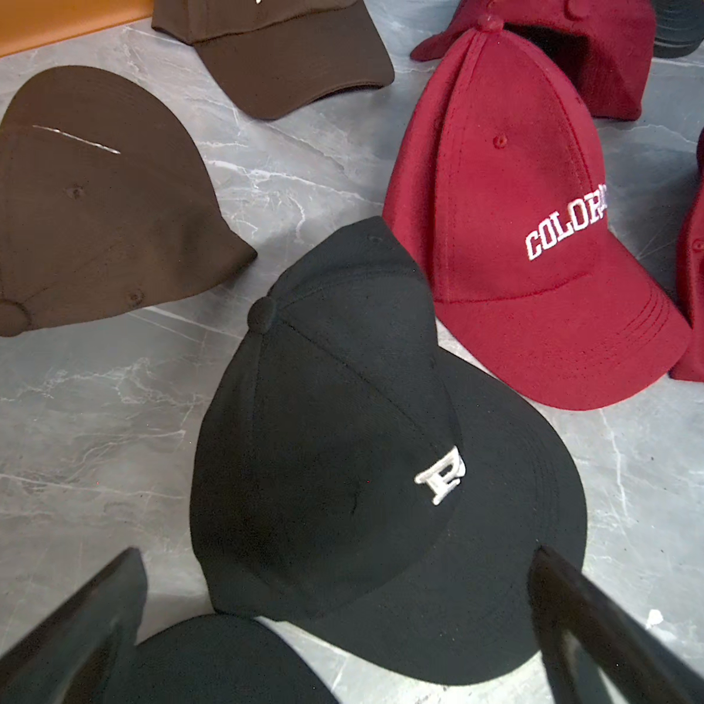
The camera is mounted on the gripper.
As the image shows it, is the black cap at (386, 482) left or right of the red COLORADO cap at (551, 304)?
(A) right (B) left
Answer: B
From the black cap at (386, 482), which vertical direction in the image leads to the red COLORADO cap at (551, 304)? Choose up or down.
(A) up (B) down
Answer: A
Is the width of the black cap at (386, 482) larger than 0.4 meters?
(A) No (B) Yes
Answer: A
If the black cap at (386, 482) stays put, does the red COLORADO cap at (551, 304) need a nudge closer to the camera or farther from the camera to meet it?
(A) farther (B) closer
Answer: B
